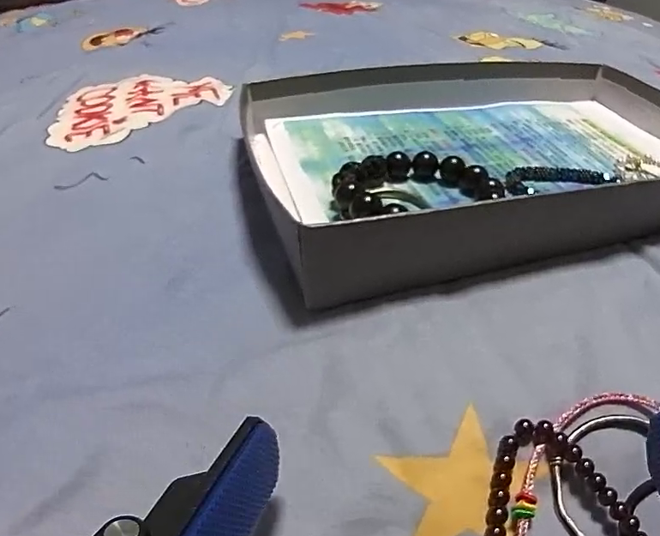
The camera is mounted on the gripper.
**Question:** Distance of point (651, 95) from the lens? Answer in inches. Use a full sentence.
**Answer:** The camera sees point (651, 95) at a depth of 13.0 in.

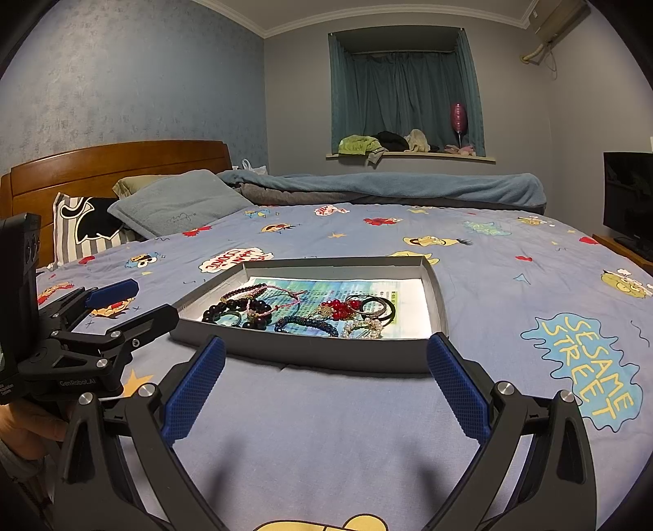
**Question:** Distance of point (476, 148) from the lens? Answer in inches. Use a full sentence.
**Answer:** The camera sees point (476, 148) at a depth of 70.0 in.

